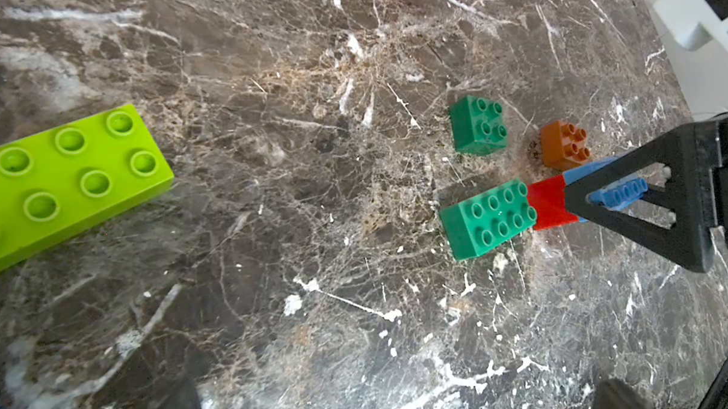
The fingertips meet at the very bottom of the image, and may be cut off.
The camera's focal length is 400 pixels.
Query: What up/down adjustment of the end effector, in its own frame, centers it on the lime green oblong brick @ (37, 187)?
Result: 2.4 centimeters up
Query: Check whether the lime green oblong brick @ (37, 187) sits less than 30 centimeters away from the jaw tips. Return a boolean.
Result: True
